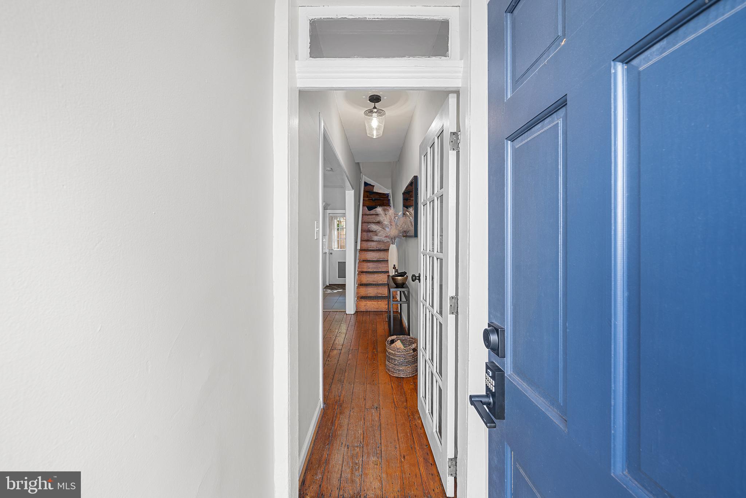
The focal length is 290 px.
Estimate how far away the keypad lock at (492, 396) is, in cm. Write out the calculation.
Opposite edges: (487, 361), (487, 428)
Actual size ≈ 14.4 cm
Apparent size = 428 − 361 = 67 px
Depth = focal length × actual size ÷ apparent size = 290 × 14.4 ÷ 67 = 62.3 cm
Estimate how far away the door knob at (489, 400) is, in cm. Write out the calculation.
Opposite edges: (488, 361), (488, 428)
Actual size ≈ 14.5 cm
Apparent size = 428 − 361 = 67 px
Depth = focal length × actual size ÷ apparent size = 290 × 14.5 ÷ 67 = 62.8 cm
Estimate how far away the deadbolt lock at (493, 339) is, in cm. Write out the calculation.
Opposite edges: (494, 322), (494, 353)
Actual size ≈ 7.2 cm
Apparent size = 353 − 322 = 31 px
Depth = focal length × actual size ÷ apparent size = 290 × 7.2 ÷ 31 = 67.4 cm
